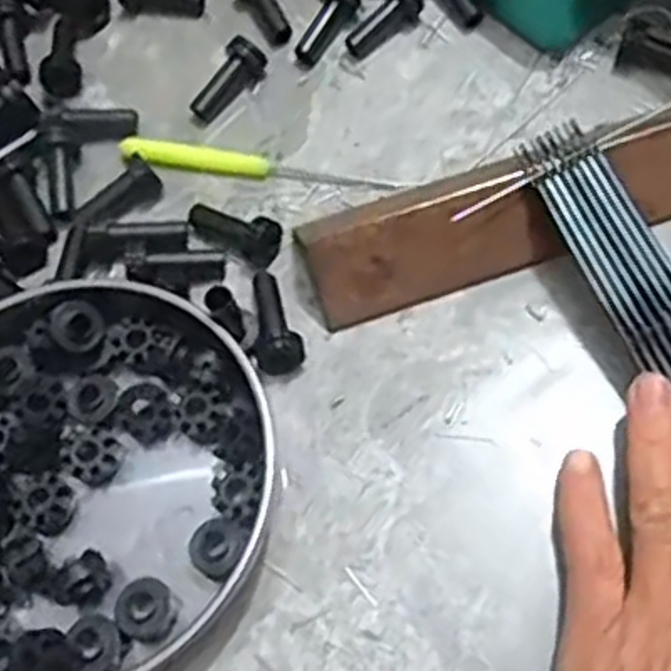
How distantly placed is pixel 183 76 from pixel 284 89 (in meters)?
0.050

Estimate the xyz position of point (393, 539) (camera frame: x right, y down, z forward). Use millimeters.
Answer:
(20, 69, 325)

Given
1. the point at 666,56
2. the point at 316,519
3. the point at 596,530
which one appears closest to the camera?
the point at 596,530

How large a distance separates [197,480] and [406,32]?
0.219 meters

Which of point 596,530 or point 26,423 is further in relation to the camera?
point 26,423

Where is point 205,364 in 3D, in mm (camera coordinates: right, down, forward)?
(-45, 10, 337)

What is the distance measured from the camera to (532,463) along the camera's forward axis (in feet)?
1.085

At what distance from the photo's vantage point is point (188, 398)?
0.341 metres

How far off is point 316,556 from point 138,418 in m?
0.080

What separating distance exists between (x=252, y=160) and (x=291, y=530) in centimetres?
15.3

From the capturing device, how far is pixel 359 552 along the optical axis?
325 mm

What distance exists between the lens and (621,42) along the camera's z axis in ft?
1.301

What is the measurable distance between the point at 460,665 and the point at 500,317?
124 mm

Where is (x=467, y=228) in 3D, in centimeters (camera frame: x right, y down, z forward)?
(4.9, -4.0, 35.1)

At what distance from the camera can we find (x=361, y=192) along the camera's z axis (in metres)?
0.385

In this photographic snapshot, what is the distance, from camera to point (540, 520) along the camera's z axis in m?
0.322

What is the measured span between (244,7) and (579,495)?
0.881 ft

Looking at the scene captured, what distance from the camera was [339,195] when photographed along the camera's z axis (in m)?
0.386

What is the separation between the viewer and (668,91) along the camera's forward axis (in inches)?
15.46

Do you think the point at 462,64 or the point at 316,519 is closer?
the point at 316,519

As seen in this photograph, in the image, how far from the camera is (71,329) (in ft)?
1.119

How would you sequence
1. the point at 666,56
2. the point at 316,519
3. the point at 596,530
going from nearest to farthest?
the point at 596,530, the point at 316,519, the point at 666,56

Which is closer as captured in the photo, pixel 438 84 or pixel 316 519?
pixel 316 519
